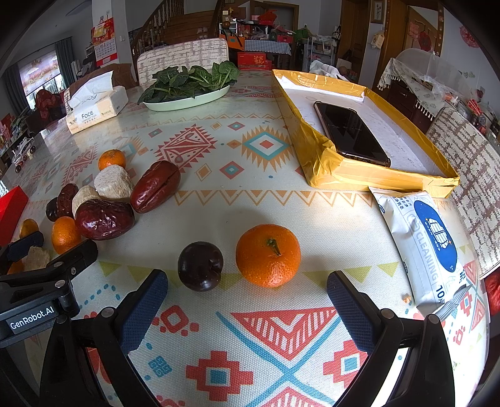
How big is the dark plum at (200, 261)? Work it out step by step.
Physical size ≈ 2.8 cm
Endpoints: (195, 291), (204, 241)
Apparent size = √((204 - 195)² + (291 - 241)²) = 51 px
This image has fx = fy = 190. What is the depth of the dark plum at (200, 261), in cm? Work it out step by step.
Distance from the camera = focal length · physical size / apparent size = 190 · 2.8 / 51 = 10.4 cm
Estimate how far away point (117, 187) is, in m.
0.129
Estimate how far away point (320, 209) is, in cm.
14.6
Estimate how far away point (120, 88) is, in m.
0.285
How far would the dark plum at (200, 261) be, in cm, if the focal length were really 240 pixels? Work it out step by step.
Distance from the camera = focal length · physical size / apparent size = 240 · 2.8 / 51 = 13.2 cm
